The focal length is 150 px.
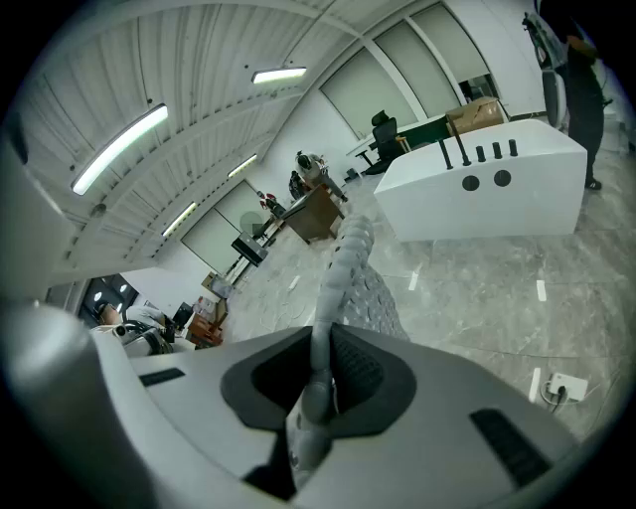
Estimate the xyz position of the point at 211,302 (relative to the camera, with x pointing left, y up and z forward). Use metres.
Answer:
(3.517, -1.607, 4.112)

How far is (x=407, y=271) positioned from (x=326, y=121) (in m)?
4.287

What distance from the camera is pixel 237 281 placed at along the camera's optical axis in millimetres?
4866

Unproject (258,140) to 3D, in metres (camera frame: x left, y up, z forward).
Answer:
(1.915, 3.509, 3.872)

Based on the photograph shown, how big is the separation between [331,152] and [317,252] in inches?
130.89

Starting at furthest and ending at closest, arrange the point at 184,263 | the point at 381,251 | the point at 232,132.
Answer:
the point at 184,263 → the point at 232,132 → the point at 381,251

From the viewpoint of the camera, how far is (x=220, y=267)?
489.3 centimetres

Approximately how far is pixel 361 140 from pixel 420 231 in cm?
335.6

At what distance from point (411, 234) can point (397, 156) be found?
147.1 cm

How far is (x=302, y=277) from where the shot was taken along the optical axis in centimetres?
213.4

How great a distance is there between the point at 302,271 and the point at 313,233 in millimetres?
653

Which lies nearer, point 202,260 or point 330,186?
point 330,186

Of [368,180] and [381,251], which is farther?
[368,180]

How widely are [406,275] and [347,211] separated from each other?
1.975 meters

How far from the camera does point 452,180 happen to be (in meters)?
0.674

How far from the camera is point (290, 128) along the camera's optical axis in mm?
3840

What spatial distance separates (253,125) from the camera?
299.2 cm

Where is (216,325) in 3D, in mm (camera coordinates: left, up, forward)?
(2452, -1713, 2935)

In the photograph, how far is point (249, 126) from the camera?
290.6cm

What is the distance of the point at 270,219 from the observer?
5.469 m

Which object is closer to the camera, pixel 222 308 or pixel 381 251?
pixel 381 251

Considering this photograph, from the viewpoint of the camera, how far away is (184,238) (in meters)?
4.181

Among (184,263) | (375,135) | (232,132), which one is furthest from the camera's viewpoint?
(184,263)
